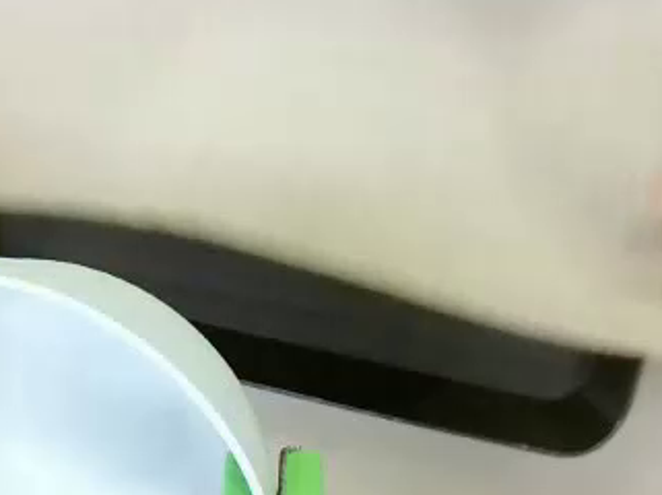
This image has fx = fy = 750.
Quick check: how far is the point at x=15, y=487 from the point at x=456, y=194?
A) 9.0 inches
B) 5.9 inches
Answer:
A) 9.0 inches
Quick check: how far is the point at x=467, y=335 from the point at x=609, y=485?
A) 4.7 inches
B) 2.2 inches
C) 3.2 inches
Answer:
A) 4.7 inches
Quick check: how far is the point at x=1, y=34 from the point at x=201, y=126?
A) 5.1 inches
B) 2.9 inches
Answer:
A) 5.1 inches
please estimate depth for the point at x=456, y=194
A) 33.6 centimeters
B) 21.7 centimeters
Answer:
A) 33.6 centimeters
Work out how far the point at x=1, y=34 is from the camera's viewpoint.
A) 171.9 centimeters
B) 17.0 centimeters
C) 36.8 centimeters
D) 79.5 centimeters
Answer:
C) 36.8 centimeters
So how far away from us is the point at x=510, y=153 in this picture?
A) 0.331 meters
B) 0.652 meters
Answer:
A) 0.331 meters
